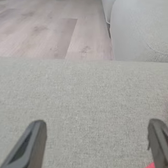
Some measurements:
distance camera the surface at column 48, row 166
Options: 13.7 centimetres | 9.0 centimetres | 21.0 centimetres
21.0 centimetres
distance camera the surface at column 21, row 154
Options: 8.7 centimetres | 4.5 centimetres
8.7 centimetres
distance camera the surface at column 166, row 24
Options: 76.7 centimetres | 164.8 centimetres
76.7 centimetres
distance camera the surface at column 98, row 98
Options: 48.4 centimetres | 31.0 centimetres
31.0 centimetres
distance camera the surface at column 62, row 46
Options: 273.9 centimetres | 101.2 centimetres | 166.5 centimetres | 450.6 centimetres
166.5 centimetres
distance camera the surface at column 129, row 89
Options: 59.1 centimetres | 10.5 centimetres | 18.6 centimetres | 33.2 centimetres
33.2 centimetres
